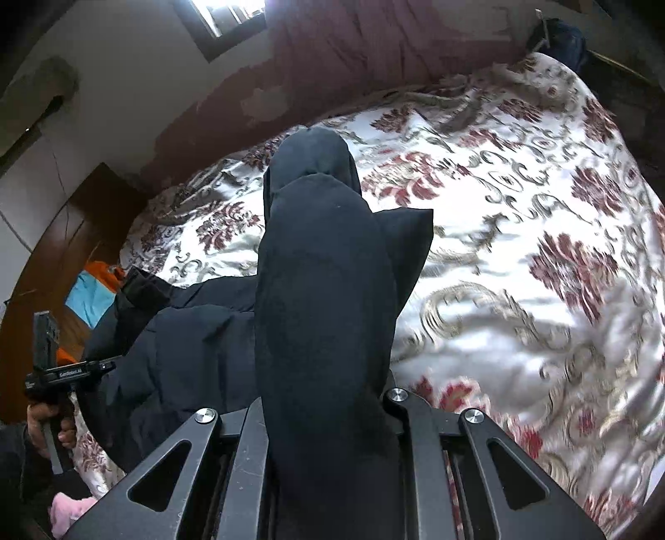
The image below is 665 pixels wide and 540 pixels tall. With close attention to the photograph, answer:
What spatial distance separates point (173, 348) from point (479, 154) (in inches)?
20.78

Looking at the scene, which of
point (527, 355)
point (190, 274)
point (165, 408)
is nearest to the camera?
point (165, 408)

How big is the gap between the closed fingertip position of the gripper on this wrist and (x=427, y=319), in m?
0.15

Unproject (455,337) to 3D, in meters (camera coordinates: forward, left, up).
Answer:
(0.229, -0.117, -0.057)

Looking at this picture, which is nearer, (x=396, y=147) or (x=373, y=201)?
(x=373, y=201)

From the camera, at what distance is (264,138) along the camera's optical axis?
97.3 cm

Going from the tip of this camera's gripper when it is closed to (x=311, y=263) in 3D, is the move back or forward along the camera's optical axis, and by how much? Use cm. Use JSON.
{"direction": "back", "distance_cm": 5.1}

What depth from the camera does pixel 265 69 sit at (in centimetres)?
72.6

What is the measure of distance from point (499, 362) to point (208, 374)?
0.835 feet

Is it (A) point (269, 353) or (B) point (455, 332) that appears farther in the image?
(B) point (455, 332)

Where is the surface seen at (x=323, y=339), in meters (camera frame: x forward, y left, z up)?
(0.070, 0.004, -0.016)

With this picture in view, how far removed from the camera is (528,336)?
20.4cm

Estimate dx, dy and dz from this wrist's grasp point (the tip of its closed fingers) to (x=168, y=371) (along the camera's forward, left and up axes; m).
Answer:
(0.024, 0.129, -0.033)

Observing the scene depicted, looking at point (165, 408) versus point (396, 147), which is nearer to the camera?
point (165, 408)

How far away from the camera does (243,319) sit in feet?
0.58

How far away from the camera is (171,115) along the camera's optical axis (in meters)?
0.82

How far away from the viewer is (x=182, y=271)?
0.49 m

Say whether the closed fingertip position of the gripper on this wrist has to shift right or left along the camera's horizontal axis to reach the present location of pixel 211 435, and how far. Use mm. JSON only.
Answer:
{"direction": "left", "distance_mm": 38}

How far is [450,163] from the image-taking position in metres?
0.35

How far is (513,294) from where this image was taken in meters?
0.23

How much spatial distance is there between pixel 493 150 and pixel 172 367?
605mm

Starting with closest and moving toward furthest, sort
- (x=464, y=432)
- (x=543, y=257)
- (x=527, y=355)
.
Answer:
(x=464, y=432) → (x=527, y=355) → (x=543, y=257)

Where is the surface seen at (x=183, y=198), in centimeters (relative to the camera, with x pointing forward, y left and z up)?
(86.6, 62.9, 33.1)

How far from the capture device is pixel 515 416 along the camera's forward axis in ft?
0.57

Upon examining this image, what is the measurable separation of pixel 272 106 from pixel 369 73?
419 mm

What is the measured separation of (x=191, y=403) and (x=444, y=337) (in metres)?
0.23

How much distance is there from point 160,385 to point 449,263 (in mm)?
303
